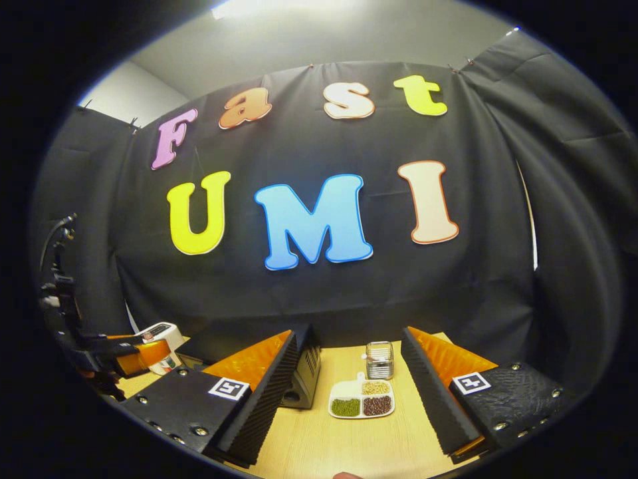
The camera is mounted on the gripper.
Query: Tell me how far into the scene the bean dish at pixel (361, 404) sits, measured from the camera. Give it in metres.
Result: 0.348
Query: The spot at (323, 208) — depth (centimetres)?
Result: 62.5
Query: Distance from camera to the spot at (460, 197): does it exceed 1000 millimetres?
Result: No.
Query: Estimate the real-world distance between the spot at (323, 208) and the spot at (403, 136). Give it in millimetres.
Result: 384
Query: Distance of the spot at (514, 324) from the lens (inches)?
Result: 19.5
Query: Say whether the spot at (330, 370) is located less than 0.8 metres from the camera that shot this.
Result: Yes.
